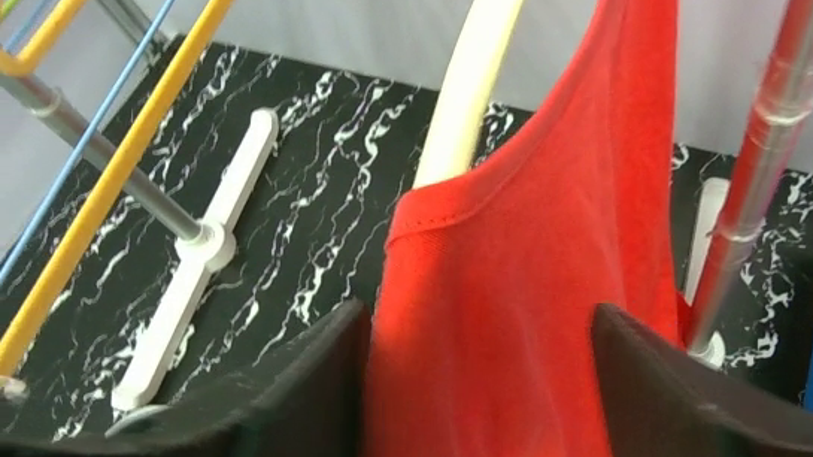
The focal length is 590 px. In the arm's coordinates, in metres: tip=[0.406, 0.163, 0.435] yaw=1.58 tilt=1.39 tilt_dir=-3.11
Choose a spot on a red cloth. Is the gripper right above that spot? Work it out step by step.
Red cloth: pixel (485, 448)
Going straight down, the gripper lands at: (476, 313)
Gap right in the picture ≈ 0.001 m
Gap up in the picture ≈ -0.030 m
Picture right, in the arm's axes = (cos(yaw), sin(yaw)) = (cos(1.58), sin(1.58)) = (-0.009, 1.000)
Picture up, in the arm's axes = (-sin(yaw), cos(yaw)) = (-1.000, -0.009)
Move = gap right · picture right + gap up · picture up = 0.001 · (-0.009, 1.000) + (-0.030) · (-1.000, -0.009) = (0.030, 0.001) m
Goal = tip + move = (0.406, 0.163) + (0.030, 0.001) = (0.436, 0.164) m
Length of the move = √(0.030² + 0.001²) = 0.030 m
Lined up (within 0.02 m)? 0.030 ≥ 0.02, so no
